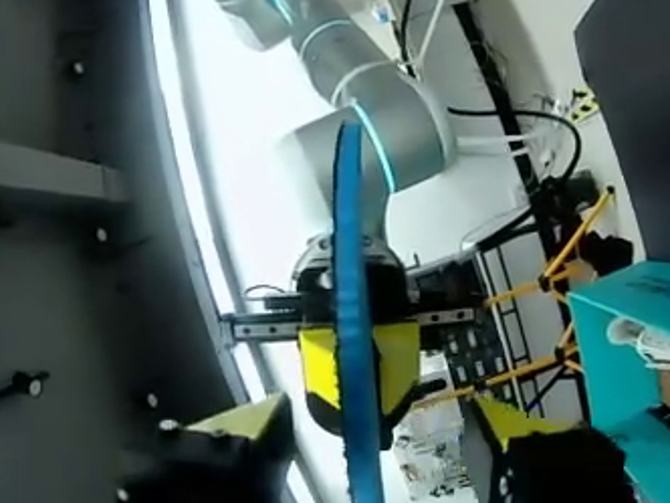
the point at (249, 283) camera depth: 3313 millimeters
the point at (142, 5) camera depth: 3009 millimeters
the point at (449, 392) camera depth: 2519 millimeters
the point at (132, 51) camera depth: 3125 millimeters
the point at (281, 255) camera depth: 3250 millimeters
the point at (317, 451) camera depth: 3356 millimeters
